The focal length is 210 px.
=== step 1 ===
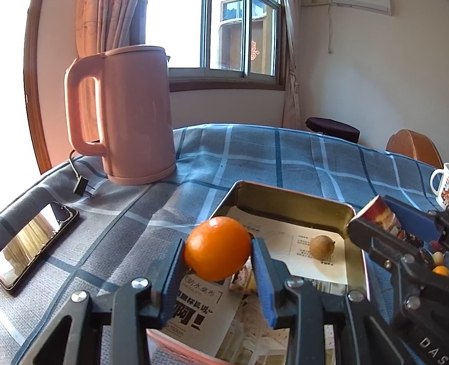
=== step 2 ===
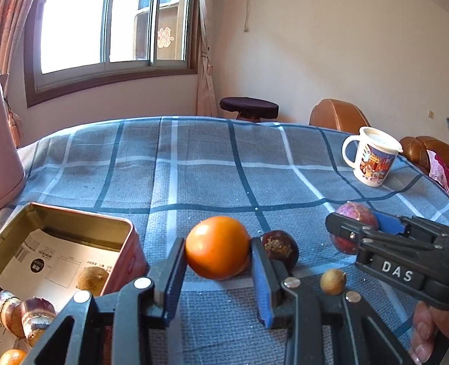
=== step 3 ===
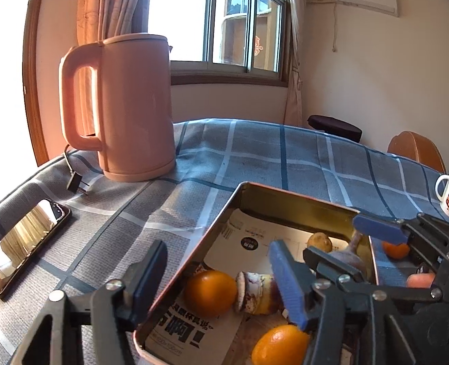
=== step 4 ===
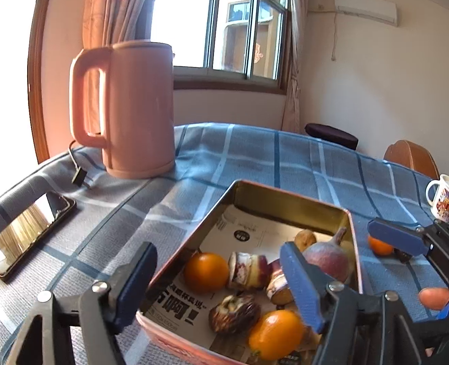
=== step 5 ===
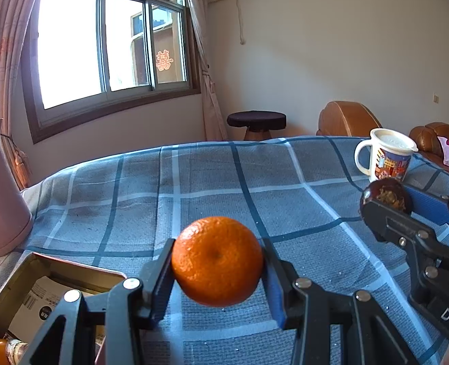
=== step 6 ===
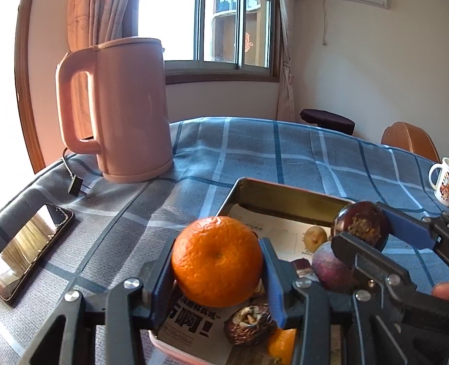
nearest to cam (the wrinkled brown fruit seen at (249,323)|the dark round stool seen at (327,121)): wrinkled brown fruit
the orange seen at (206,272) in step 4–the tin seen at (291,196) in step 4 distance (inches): 5.6
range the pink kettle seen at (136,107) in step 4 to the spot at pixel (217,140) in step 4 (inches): 7.3
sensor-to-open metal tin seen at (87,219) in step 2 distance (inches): 6.1
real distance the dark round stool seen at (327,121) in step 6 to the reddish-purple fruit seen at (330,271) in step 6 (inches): 78.9
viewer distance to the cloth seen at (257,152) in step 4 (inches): 16.1
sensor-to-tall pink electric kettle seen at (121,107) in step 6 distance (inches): 10.4
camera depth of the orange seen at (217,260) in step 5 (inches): 3.4
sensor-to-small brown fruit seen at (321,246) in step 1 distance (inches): 7.4
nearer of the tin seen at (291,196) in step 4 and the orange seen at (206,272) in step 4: orange
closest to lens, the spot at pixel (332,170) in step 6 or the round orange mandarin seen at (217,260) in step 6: round orange mandarin seen at (217,260) in step 6
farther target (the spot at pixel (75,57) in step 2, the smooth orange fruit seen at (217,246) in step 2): spot at pixel (75,57) in step 2
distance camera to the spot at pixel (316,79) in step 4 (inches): 85.3
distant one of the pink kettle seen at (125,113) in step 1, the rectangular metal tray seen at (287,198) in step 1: pink kettle
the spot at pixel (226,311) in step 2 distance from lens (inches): 5.5
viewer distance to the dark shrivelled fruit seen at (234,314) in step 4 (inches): 4.5
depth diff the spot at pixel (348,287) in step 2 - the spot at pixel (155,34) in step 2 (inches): -47.8
